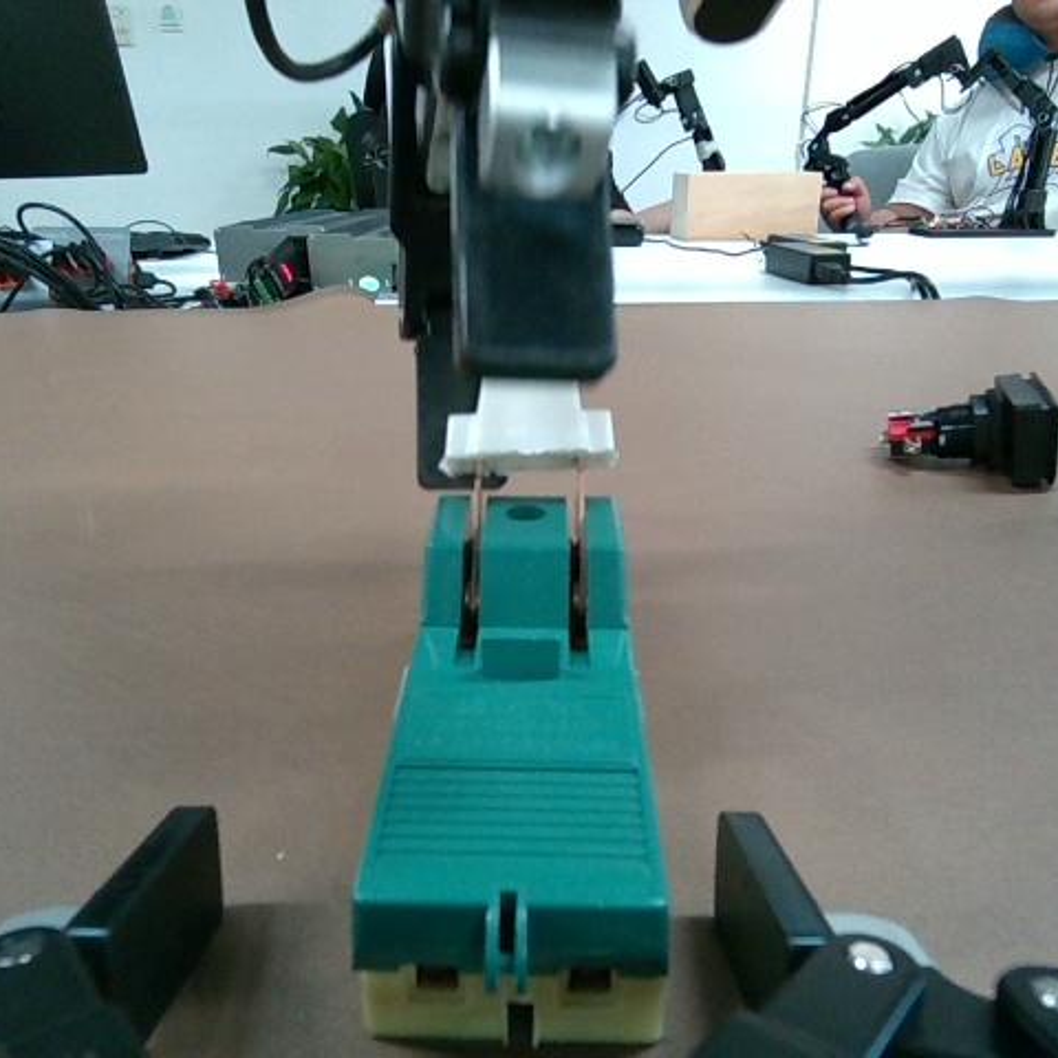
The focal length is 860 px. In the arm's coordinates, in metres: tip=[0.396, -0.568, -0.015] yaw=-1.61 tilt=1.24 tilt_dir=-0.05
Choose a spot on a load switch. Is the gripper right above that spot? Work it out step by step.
Load switch: pixel (510, 816)
Where the gripper would land: (471, 861)
Error right in the picture ≈ 0.008 m
Error up in the picture ≈ -0.026 m, ignoring height (the point only appears above the landing spot because of the viewpoint)
Picture right, in the arm's axes = (cos(yaw), sin(yaw)) = (cos(-1.61), sin(-1.61)) = (-0.039, -0.999)
Picture up, in the arm's axes = (-sin(yaw), cos(yaw)) = (0.999, -0.039)
Move = error right × picture right + error up × picture up = 0.008 × (-0.039, -0.999) + (-0.026) × (0.999, -0.039) = (-0.026, -0.007) m
Target = tip + move = (0.396, -0.568) + (-0.026, -0.007) = (0.370, -0.575) m
Distance to move = √((-0.026)² + (-0.007)²) = 0.027 m
Lined up (within 0.02 m)? 0.027 ≥ 0.02, so no
